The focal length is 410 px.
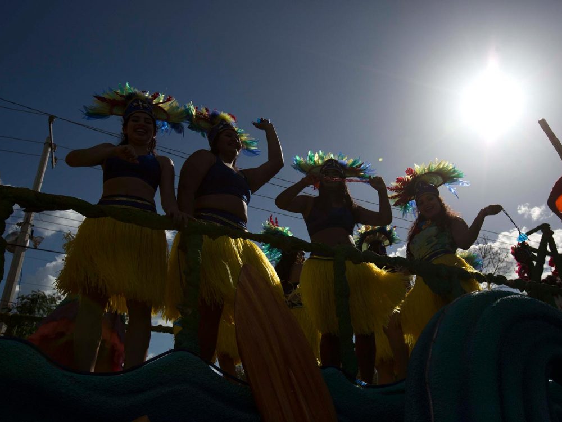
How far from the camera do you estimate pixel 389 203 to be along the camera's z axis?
3262mm

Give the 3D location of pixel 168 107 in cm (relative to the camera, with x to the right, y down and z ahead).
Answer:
(-79, -73, 288)

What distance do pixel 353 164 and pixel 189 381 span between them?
113 inches

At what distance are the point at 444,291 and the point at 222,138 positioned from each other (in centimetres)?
174

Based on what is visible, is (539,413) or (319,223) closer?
(539,413)

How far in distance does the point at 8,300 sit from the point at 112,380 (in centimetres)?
1411

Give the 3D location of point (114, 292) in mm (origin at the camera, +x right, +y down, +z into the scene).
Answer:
(-760, 371, 1872)

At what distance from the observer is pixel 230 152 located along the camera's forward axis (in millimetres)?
2806

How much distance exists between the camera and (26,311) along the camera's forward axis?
640 inches

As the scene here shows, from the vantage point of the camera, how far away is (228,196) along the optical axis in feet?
8.12

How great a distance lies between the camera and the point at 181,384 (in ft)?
3.53

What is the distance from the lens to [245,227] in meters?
2.53

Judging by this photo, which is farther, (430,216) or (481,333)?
(430,216)

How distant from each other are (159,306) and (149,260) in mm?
247

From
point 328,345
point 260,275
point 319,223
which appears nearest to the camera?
point 260,275

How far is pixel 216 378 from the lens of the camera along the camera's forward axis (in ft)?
3.71

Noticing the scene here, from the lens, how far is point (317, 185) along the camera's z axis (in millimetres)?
3413

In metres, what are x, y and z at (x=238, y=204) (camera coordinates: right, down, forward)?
(-0.26, -0.04, 2.49)

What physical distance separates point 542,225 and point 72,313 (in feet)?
12.7

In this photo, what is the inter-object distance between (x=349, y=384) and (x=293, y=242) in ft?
2.02

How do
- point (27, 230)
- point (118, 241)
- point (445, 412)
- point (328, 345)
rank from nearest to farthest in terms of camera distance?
point (445, 412) → point (118, 241) → point (328, 345) → point (27, 230)

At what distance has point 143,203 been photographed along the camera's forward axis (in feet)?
7.29
